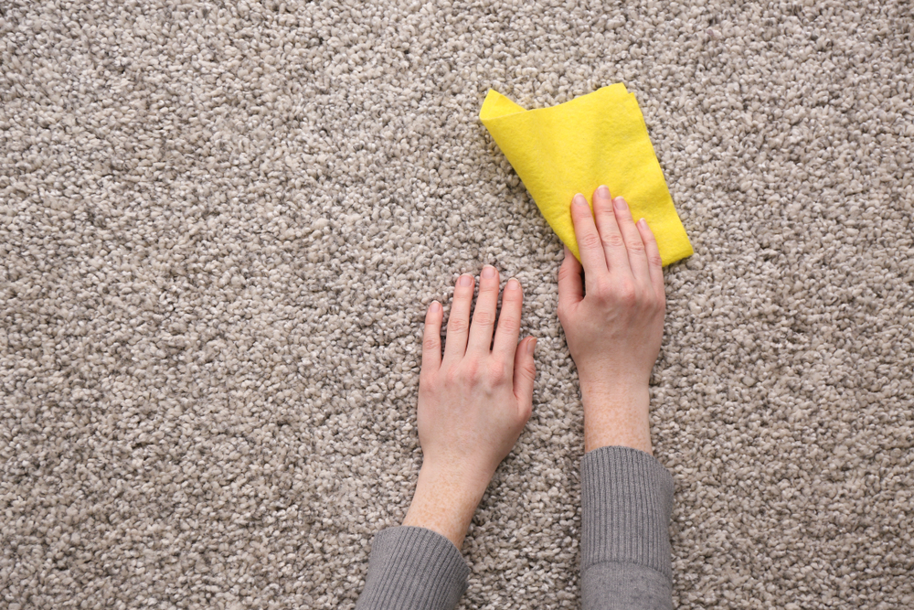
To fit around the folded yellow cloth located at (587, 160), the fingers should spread 5.2 inches.
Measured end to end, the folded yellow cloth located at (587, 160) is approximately 8.5 inches.
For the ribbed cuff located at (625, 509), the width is 3.0 inches.
